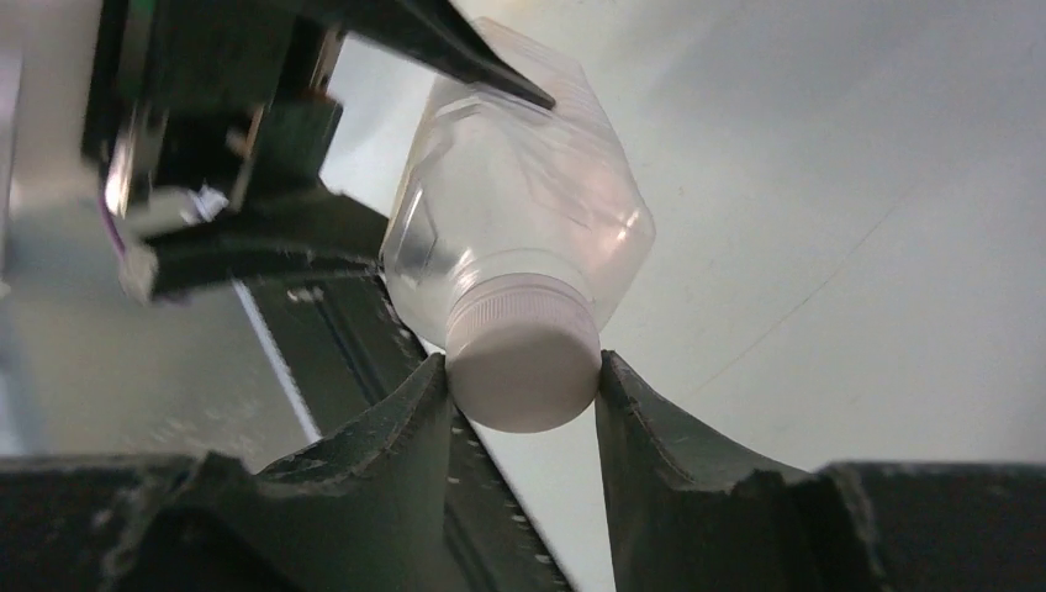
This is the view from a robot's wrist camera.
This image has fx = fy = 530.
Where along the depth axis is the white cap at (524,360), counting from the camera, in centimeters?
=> 12.6
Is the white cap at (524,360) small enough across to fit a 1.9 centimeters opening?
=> nope
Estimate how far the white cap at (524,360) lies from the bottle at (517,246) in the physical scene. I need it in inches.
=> 1.3
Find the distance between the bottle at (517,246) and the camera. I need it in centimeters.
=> 14.4
